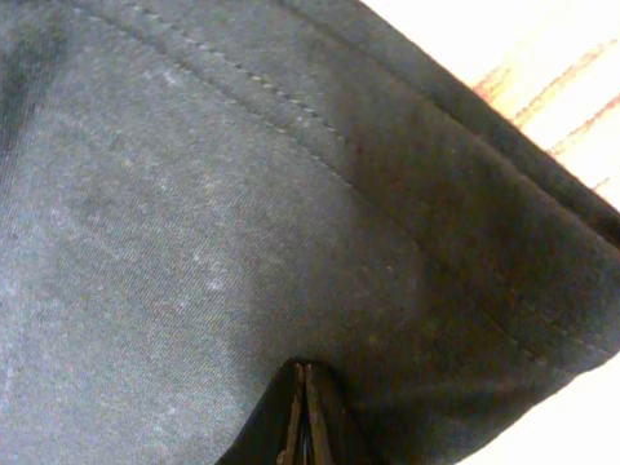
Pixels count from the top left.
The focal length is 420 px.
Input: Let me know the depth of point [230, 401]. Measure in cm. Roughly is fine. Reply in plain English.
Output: The distance between the lens and point [230, 401] is 10cm.
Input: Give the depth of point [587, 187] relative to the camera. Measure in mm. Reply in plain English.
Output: Point [587, 187] lies at roughly 74mm from the camera.
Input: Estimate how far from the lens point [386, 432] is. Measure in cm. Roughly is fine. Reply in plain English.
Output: Measured from the camera, point [386, 432] is 9cm away.
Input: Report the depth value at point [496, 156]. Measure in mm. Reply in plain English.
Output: Point [496, 156] is at a depth of 77mm.
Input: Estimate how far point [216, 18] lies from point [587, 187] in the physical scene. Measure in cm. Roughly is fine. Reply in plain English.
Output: Between point [587, 187] and point [216, 18], the distance is 8cm.
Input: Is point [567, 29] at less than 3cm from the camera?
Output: No.
